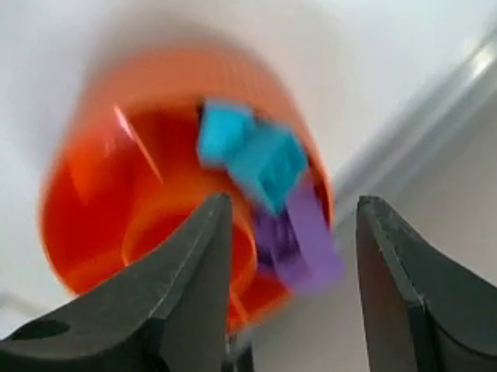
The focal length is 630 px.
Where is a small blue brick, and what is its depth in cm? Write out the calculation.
Location: (266, 164)
Opposite edges: (245, 193), (296, 139)
Apparent size = sqrt((296 - 245)^2 + (193 - 139)^2) = 74 px
True size: about 3.6 cm
Distance = focal length * true size / apparent size = 630 * 3.6 / 74 = 30.6 cm
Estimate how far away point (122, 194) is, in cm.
33.0
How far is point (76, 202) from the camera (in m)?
0.325
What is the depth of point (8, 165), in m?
0.394
